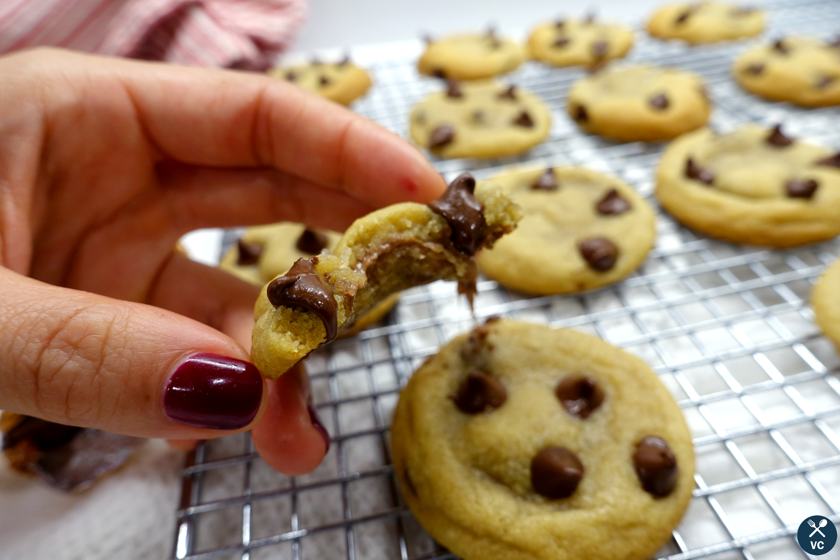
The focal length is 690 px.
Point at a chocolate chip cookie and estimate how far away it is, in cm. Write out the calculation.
Pixel: (377, 269)
Endpoints: (254, 340), (506, 196)
Span in the image = √((506 − 254)² + (340 − 196)²) = 290 px
Real span ≈ 4.6 cm
Depth = focal length × real span / span in the image = 690 × 4.6 / 290 = 10.9 cm
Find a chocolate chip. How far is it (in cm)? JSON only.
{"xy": [306, 294], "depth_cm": 9.3}
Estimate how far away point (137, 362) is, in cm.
9.5
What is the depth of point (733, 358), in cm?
16.9
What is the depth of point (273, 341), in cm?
9.5
